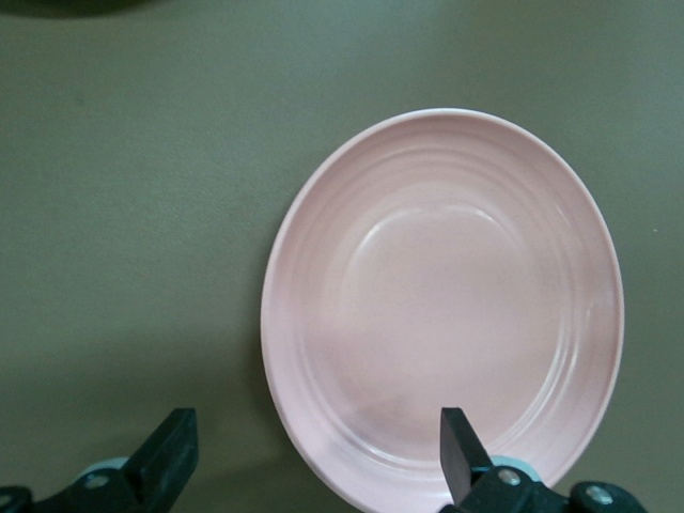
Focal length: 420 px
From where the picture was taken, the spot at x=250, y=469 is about 18.7 centimeters away.
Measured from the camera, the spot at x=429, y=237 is 21.9 centimeters away.
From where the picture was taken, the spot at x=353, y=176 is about 19.5 centimeters away.
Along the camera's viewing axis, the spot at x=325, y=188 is 18.6 centimeters out.
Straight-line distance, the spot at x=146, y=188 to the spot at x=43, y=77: 5.8 centimeters.
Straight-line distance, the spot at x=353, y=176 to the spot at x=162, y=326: 10.8 centimeters.
